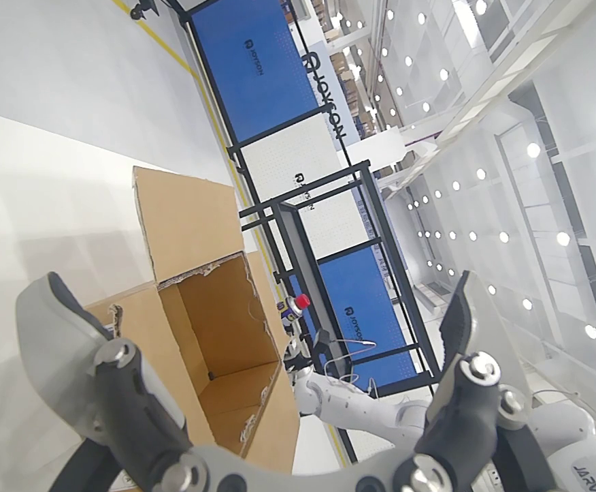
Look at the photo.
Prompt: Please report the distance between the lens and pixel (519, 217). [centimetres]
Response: 503.3 centimetres.

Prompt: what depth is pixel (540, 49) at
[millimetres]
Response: 3989 millimetres.

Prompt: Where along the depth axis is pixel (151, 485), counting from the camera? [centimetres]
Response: 6.1 centimetres.

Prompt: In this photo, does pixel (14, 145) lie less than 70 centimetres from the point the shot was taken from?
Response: Yes.

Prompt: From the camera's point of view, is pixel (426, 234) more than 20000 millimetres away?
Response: No.

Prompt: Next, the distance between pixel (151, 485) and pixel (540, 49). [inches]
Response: 221.1 inches.

